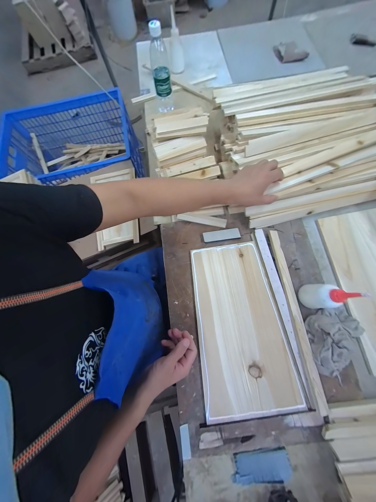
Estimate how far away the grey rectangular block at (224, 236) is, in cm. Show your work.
Endpoints: (203, 238), (240, 232)
Real span ≈ 11.6 cm
Apparent span = √((240 - 203)² + (238 - 232)²) = 37 px
Focal length ≈ 170 px
Distance = focal length × real span / apparent span = 170 × 11.6 / 37 = 53.3 cm
